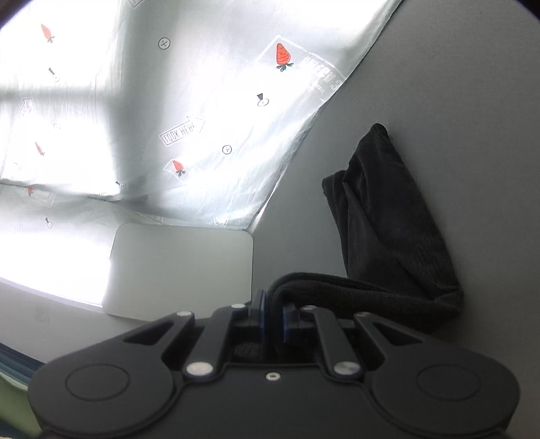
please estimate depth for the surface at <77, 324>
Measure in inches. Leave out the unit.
27.9
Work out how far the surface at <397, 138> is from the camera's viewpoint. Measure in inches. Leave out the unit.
12.3
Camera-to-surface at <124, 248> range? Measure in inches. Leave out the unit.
35.2
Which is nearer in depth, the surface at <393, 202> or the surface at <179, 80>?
surface at <393, 202>
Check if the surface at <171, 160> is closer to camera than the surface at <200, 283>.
yes
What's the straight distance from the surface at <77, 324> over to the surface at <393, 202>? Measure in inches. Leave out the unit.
42.7
